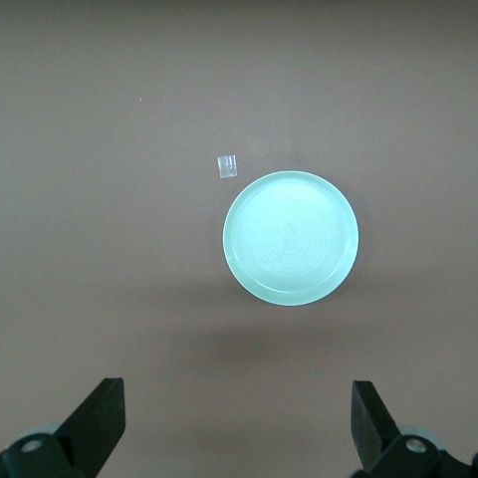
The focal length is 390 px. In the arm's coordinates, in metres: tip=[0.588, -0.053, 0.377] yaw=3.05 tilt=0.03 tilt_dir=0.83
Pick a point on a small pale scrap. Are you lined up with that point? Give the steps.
Small pale scrap: pixel (229, 165)
Going straight down, the gripper lands at: (262, 256)
Gap right in the picture ≈ -0.044 m
Gap up in the picture ≈ 0.127 m
Picture right, in the arm's axes = (cos(yaw), sin(yaw)) = (cos(3.05), sin(3.05)) = (-0.996, 0.091)
Picture up, in the arm's axes = (-sin(yaw), cos(yaw)) = (-0.091, -0.996)
Move = gap right * picture right + gap up * picture up = -0.044 * (-0.996, 0.091) + 0.127 * (-0.091, -0.996) = (0.032, -0.130) m
Goal = tip + move = (0.588, -0.053) + (0.032, -0.130) = (0.620, -0.183) m
Distance to move = sqrt(0.032^2 + (-0.130)^2) = 0.134 m
Lined up (within 0.02 m)? 0.134 >= 0.02, so no
